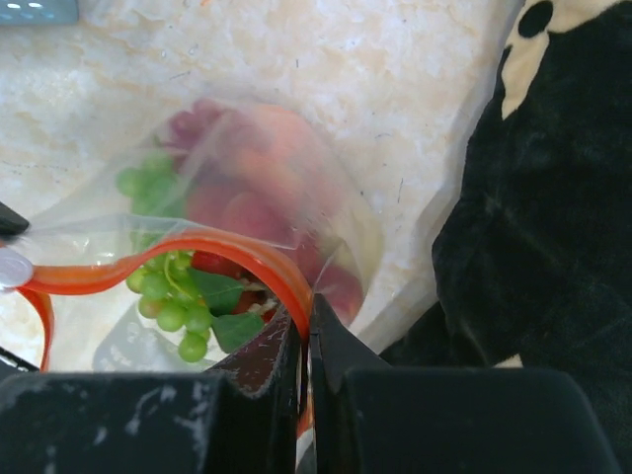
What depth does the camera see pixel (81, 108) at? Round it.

32 cm

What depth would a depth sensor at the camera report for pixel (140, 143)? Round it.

33 cm

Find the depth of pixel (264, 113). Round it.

34 cm

